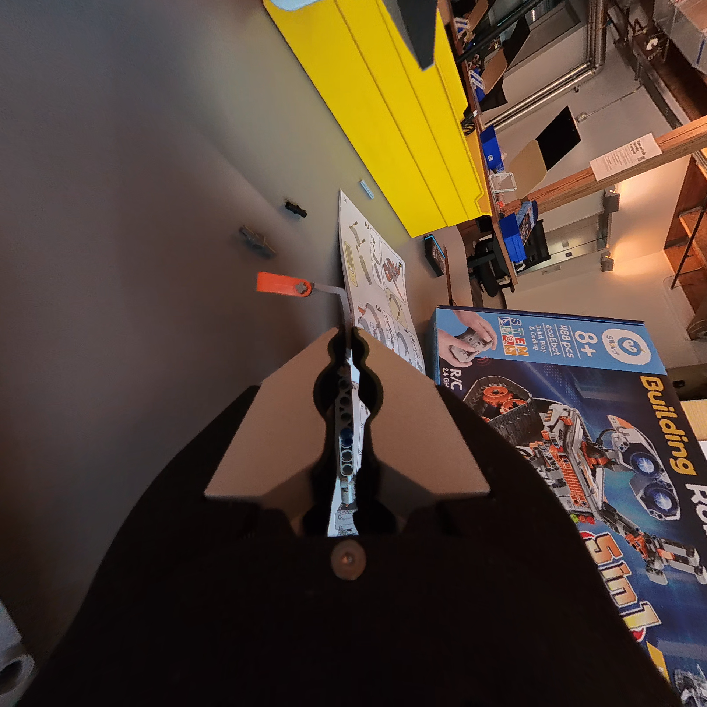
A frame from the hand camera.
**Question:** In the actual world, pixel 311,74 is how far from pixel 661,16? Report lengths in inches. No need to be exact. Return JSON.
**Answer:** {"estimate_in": 234}

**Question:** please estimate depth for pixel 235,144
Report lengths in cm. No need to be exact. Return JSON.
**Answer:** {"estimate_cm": 18}

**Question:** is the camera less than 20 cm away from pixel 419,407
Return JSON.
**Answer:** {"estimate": true}

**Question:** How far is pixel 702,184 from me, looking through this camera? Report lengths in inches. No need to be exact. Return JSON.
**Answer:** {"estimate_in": 184}

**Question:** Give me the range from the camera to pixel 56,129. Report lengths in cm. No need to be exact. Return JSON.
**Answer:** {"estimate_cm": 11}

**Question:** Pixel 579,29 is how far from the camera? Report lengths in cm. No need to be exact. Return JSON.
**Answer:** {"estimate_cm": 500}

